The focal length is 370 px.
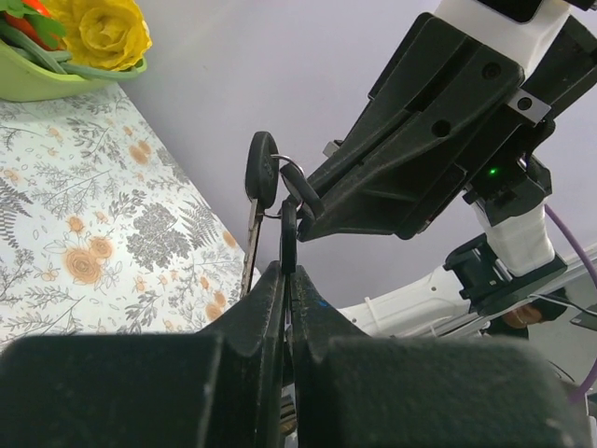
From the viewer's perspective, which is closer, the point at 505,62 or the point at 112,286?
the point at 505,62

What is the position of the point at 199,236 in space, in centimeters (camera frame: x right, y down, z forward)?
(-16.6, 1.7, 66.0)

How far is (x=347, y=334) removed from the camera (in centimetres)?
7.7

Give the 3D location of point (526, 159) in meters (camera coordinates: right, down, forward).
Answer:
(0.181, -0.052, 0.278)

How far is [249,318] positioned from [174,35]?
75.9 cm

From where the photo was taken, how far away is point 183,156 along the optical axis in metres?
0.772

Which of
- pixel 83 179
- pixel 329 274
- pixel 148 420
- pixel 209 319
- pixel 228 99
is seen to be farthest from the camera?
pixel 329 274

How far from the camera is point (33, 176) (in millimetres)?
413

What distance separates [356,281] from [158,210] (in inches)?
18.25

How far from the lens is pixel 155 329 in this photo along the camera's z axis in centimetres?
44.8

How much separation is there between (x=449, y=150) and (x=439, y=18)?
0.067 m

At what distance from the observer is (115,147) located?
1.915ft

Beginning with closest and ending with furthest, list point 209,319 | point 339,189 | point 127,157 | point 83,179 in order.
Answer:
1. point 339,189
2. point 83,179
3. point 209,319
4. point 127,157

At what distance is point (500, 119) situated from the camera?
0.601ft

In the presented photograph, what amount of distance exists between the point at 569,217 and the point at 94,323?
83.1 cm

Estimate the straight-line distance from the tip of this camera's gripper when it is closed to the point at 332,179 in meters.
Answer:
0.044

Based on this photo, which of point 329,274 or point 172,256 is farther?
point 329,274

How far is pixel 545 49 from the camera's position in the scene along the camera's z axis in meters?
0.175

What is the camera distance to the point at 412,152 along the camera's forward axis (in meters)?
0.162

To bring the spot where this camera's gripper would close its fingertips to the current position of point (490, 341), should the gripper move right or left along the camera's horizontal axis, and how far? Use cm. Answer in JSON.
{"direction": "right", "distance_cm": 2.0}

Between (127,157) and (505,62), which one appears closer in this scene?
(505,62)

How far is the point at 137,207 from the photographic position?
550mm

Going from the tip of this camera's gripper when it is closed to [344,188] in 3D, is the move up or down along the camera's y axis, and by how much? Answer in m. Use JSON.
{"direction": "up", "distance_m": 0.035}

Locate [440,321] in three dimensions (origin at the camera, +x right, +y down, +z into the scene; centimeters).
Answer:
(21.7, 13.6, 52.7)

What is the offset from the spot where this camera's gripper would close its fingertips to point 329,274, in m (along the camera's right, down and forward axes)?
(0.090, 0.090, 0.690)

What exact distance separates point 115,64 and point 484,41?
0.508 metres

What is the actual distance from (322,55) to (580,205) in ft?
1.889
